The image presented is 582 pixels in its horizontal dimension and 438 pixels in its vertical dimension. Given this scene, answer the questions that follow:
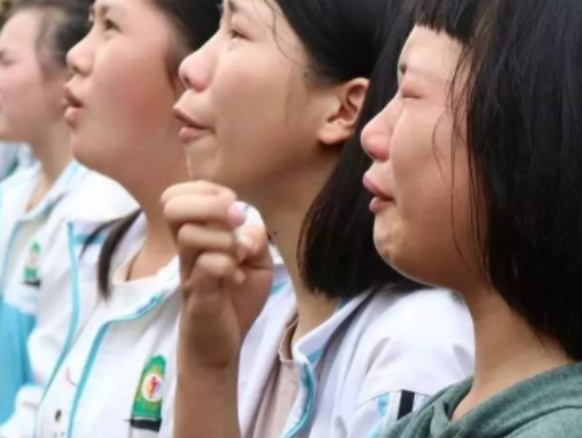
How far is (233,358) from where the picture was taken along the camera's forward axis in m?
1.86

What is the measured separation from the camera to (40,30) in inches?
180

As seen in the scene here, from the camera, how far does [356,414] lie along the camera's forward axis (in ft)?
7.39

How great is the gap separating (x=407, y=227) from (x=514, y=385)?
7.4 inches

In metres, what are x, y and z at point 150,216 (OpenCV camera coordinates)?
(-0.24, 0.00, 3.17)

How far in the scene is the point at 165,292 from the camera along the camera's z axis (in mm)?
2915

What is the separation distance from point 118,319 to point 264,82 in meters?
0.63

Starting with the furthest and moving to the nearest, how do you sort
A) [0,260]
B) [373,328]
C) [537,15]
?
[0,260] → [373,328] → [537,15]

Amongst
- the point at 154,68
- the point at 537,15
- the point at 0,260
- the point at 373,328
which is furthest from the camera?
the point at 0,260

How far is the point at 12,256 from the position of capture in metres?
4.21

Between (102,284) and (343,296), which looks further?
(102,284)

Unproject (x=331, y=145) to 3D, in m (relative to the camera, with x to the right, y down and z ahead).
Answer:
(0.06, -0.10, 2.55)

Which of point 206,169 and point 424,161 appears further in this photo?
point 206,169

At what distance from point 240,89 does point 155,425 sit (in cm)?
59

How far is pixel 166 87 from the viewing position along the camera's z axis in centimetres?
306

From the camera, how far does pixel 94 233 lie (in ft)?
11.3

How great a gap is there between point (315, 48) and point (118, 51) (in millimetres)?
618

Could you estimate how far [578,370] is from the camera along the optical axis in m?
1.67

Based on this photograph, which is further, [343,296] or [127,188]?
[127,188]

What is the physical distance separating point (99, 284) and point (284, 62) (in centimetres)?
86

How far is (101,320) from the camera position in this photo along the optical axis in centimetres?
306

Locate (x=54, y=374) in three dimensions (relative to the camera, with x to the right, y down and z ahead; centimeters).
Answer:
(-41, 27, 320)

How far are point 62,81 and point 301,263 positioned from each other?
2.15 m
